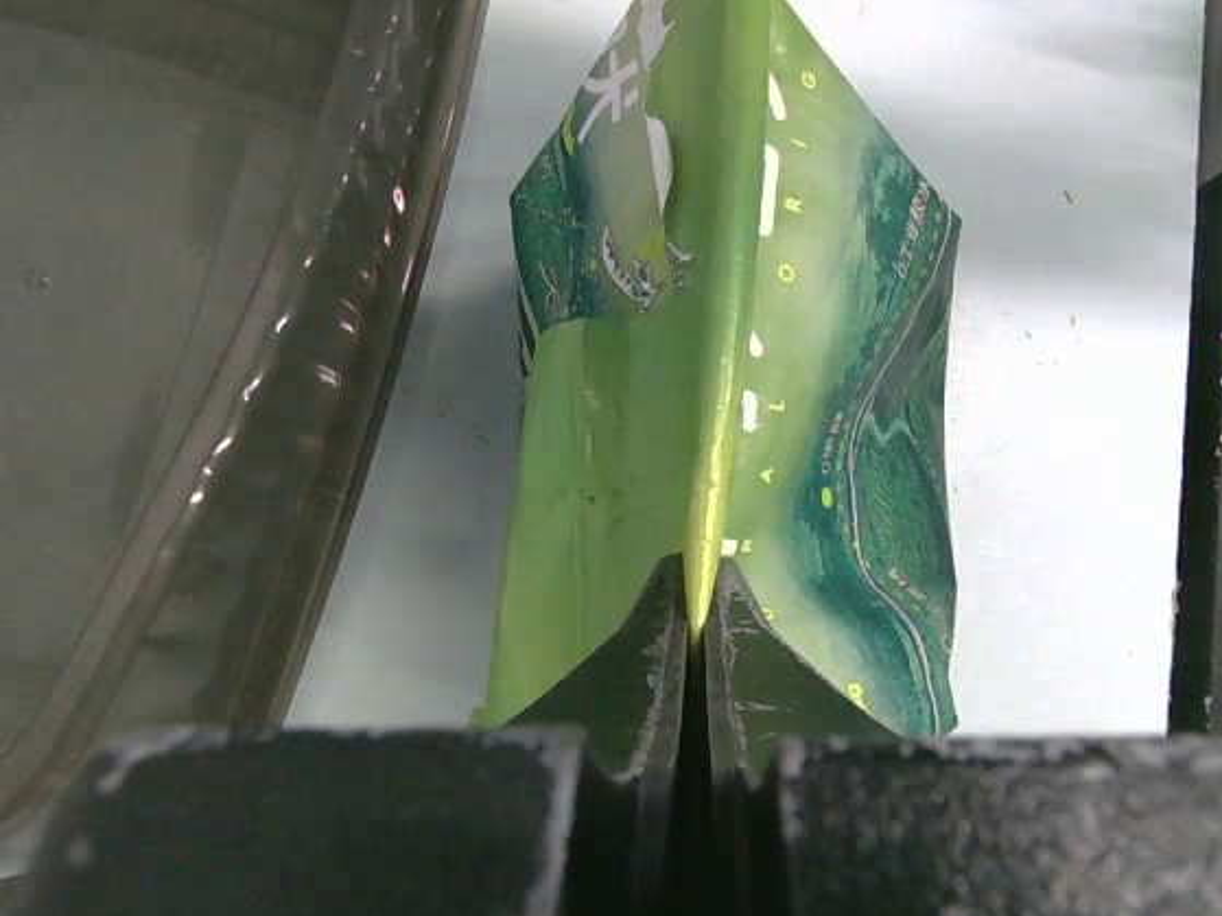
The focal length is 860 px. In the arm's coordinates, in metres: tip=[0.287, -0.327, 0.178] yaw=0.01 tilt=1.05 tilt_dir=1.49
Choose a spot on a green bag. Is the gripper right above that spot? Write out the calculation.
Green bag: at (735, 254)
Where the gripper would land: (696, 560)
Offset right in the image ≈ 0.003 m
Offset up in the image ≈ 0.048 m
Image right, in the arm's axes = (cos(yaw), sin(yaw)) = (cos(0.01), sin(0.01)) = (1.000, 0.010)
Image up, in the arm's axes = (-sin(yaw), cos(yaw)) = (-0.010, 1.000)
Move = offset right × image right + offset up × image up = 0.003 × (1.000, 0.010) + 0.048 × (-0.010, 1.000) = (0.003, 0.048) m
Goal = tip + move = (0.287, -0.327) + (0.003, 0.048) = (0.290, -0.279) m
Length of the move = √(0.003² + 0.048²) = 0.048 m
Lined up (within 0.02 m)? 0.048 ≥ 0.02, so no
